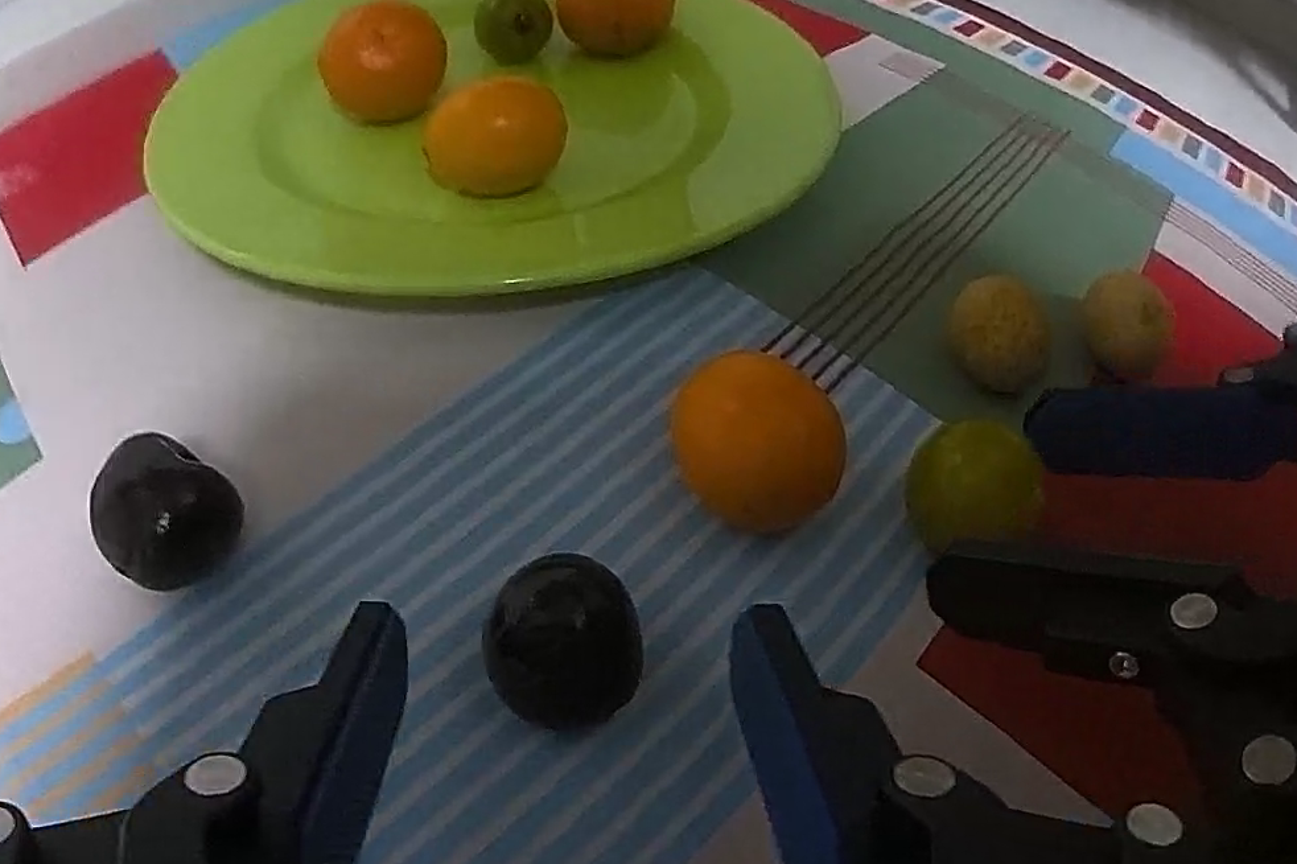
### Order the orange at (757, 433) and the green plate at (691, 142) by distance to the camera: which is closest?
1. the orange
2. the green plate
1. the orange

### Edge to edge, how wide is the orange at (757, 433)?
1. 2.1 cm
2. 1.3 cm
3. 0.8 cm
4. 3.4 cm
4. 3.4 cm

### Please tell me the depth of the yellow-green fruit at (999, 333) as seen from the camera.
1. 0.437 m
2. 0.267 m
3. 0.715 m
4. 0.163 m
4. 0.163 m

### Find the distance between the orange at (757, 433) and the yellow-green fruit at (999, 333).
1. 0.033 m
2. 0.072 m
2. 0.072 m

